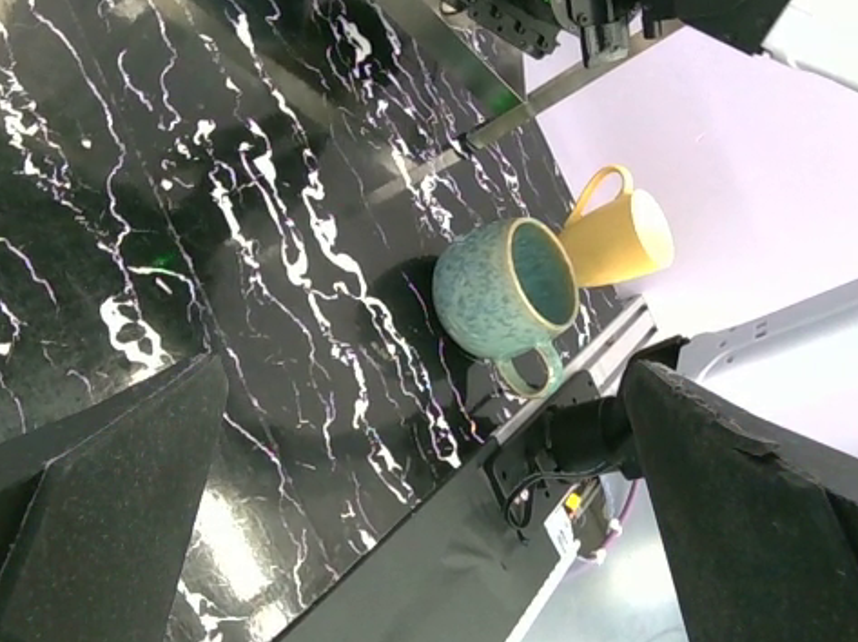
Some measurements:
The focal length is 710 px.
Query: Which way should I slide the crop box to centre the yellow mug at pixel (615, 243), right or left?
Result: Right.
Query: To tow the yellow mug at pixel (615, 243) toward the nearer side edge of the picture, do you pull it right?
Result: Yes.
